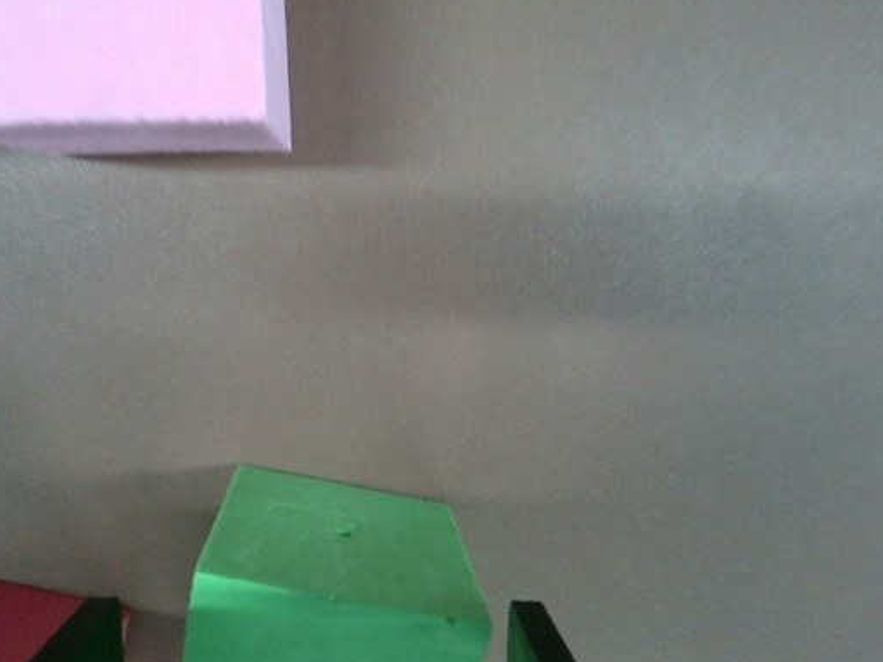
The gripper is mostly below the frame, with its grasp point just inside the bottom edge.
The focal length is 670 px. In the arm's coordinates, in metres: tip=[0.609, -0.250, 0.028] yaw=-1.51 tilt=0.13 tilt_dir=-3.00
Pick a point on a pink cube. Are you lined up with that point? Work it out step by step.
Pink cube: pixel (37, 57)
Going straight down, the gripper lands at: (314, 639)
Offset right in the picture ≈ -0.039 m
Offset up in the picture ≈ 0.126 m
Picture right, in the arm's axes = (cos(yaw), sin(yaw)) = (cos(-1.51), sin(-1.51)) = (0.061, -0.998)
Picture up, in the arm's axes = (-sin(yaw), cos(yaw)) = (0.998, 0.061)
Move = offset right * picture right + offset up * picture up = -0.039 * (0.061, -0.998) + 0.126 * (0.998, 0.061) = (0.123, 0.047) m
Goal = tip + move = (0.609, -0.250) + (0.123, 0.047) = (0.732, -0.203) m
Length of the move = sqrt(0.123^2 + 0.047^2) = 0.132 m
Lined up (within 0.02 m)? 0.132 >= 0.02, so no
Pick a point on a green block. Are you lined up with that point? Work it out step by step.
Green block: pixel (337, 628)
Going straight down, the gripper lands at: (314, 639)
Offset right in the picture ≈ 0.006 m
Offset up in the picture ≈ 0.021 m
Picture right, in the arm's axes = (cos(yaw), sin(yaw)) = (cos(-1.51), sin(-1.51)) = (0.061, -0.998)
Picture up, in the arm's axes = (-sin(yaw), cos(yaw)) = (0.998, 0.061)
Move = offset right * picture right + offset up * picture up = 0.006 * (0.061, -0.998) + 0.021 * (0.998, 0.061) = (0.021, -0.005) m
Goal = tip + move = (0.609, -0.250) + (0.021, -0.005) = (0.630, -0.255) m
Length of the move = sqrt(0.021^2 + (-0.005)^2) = 0.022 m
Lined up (within 0.02 m)? 0.022 >= 0.02, so no
